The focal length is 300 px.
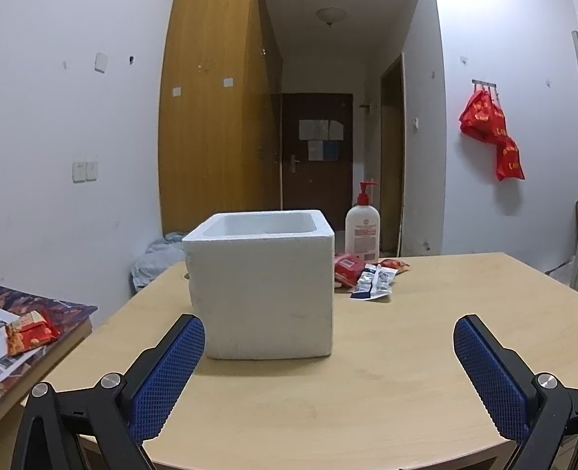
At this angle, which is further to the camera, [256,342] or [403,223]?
[403,223]

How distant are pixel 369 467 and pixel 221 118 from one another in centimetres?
188.4

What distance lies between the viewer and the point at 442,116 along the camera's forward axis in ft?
5.305

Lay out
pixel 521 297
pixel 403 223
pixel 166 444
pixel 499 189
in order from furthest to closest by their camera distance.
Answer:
pixel 403 223
pixel 499 189
pixel 521 297
pixel 166 444

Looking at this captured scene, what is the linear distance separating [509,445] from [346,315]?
12.91 inches

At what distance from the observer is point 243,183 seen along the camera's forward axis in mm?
1865

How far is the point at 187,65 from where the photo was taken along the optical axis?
168.2 cm

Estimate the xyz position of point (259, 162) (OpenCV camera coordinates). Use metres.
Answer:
(-0.258, -0.613, 2.492)

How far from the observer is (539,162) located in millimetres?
1545

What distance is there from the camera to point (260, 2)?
74.37 inches

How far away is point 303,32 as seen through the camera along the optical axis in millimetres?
2884

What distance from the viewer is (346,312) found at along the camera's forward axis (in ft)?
1.571

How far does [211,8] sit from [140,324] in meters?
2.059

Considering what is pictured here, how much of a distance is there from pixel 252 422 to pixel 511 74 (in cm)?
236.2

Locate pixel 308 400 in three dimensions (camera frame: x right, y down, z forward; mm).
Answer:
(16, 177, 285)

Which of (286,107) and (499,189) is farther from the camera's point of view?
(286,107)

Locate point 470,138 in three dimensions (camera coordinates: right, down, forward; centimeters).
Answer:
(114.0, -62.1, 156.8)

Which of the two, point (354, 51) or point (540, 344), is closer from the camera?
point (540, 344)

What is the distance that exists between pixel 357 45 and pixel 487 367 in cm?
402.2

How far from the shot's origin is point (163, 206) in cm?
191.1

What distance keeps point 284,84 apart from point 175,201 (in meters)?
3.004

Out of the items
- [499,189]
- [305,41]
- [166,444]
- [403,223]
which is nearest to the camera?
[166,444]

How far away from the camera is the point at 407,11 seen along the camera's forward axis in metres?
1.909
